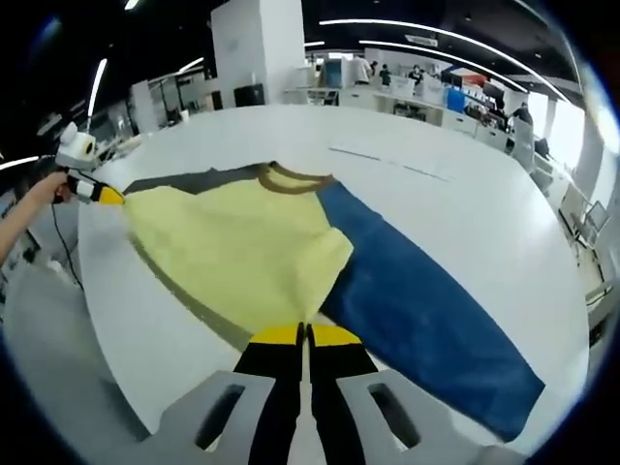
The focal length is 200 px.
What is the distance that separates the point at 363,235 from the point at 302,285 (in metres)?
0.105

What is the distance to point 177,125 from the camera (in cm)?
112.1

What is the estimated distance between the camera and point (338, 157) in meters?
0.418

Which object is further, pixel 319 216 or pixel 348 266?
pixel 319 216

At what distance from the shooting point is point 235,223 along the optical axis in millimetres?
252

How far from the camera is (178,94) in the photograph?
4136 mm

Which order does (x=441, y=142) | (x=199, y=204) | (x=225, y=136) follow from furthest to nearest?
(x=225, y=136) → (x=441, y=142) → (x=199, y=204)

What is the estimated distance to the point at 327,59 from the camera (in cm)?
169.4

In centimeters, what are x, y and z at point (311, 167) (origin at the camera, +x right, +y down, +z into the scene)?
(0.9, -13.0, 38.7)

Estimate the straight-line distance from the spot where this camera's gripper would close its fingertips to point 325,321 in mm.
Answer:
52

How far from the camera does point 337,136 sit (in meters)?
0.529

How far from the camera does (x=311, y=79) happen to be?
2047 millimetres

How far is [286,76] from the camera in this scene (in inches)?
92.37

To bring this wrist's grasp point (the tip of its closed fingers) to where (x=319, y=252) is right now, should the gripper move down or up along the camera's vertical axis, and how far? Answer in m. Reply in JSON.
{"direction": "up", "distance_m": 0.037}

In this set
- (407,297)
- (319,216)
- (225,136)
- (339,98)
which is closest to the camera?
(407,297)

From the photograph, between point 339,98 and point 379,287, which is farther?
point 339,98

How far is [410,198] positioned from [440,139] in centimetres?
48.5

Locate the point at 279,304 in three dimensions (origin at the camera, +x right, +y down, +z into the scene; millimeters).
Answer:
(-23, 61, 168)

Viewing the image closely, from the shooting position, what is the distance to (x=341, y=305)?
179mm

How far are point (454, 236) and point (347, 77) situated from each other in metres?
2.360

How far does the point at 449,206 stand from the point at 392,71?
6200 mm

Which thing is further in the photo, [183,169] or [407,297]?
[183,169]

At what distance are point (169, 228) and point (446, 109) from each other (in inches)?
92.66

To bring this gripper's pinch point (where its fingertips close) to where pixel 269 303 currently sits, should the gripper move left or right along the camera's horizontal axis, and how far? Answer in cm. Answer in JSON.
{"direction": "left", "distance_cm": 4.4}

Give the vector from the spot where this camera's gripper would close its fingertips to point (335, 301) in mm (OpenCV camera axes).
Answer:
(16, 8, 55)

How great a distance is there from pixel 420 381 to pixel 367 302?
0.306ft

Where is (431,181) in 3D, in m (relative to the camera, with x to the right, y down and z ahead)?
(0.244, -0.102, 0.339)
